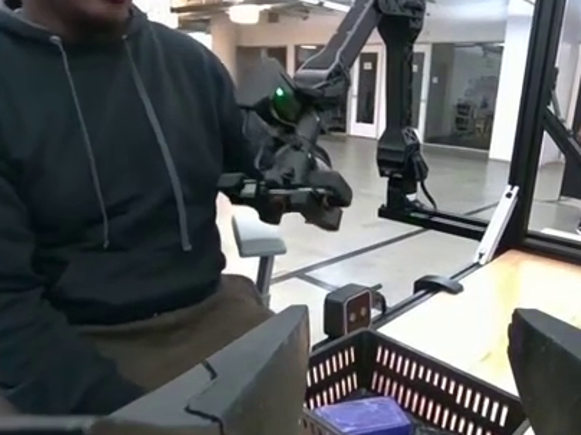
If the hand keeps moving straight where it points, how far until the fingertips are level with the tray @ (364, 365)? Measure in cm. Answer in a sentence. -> The approach-axis offset between the TCP and the tray @ (364, 365) is 23.2 cm.
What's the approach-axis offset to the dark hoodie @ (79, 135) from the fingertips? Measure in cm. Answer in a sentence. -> In the pointing direction, the distance still to close between the jaws and the dark hoodie @ (79, 135) is 34.8 cm.
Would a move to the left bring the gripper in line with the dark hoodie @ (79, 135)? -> yes
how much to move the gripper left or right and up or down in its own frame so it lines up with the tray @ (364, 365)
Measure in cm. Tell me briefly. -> Go 0.8 cm to the left and 17.5 cm down.
